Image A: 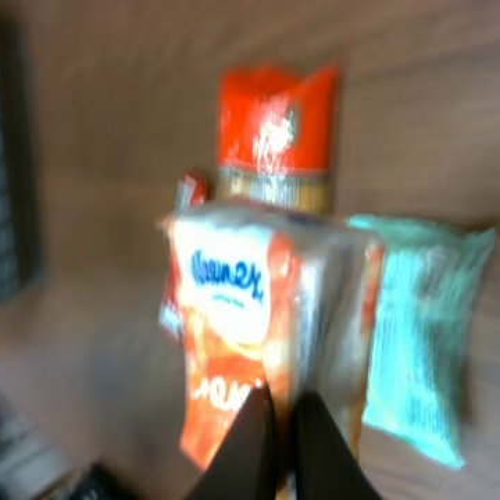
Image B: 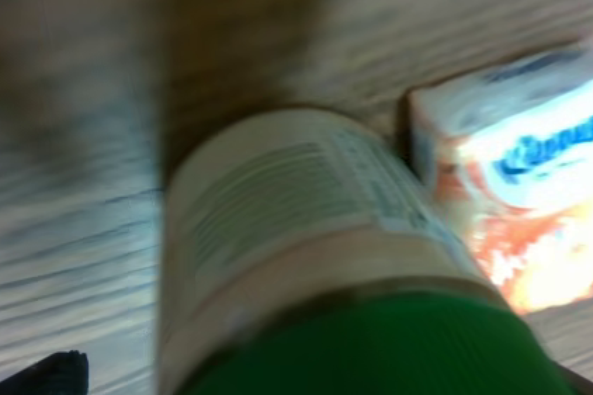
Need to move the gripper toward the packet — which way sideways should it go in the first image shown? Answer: right
